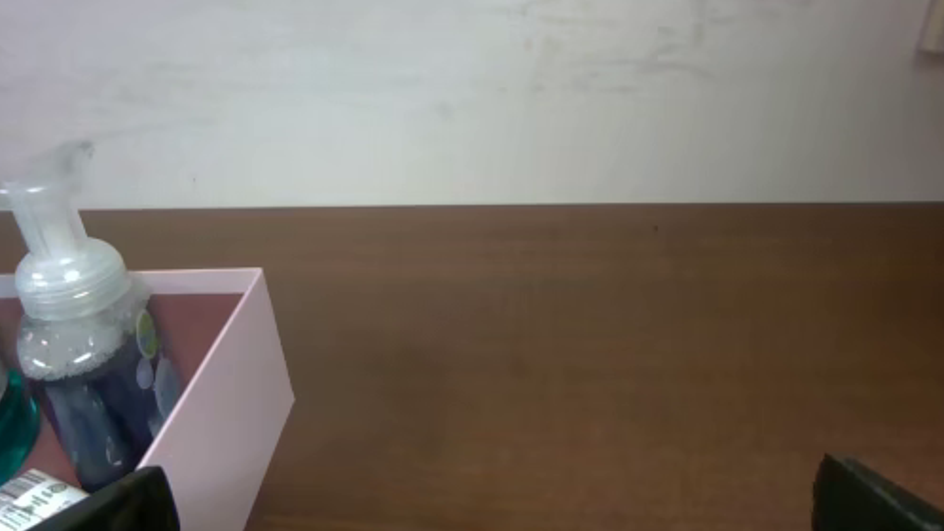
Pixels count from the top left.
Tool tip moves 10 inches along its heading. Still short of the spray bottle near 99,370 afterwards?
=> Nope.
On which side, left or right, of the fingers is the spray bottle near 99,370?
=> left
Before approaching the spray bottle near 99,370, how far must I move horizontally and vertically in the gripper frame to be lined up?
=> Left: 6.4 inches and down: 3.0 inches.
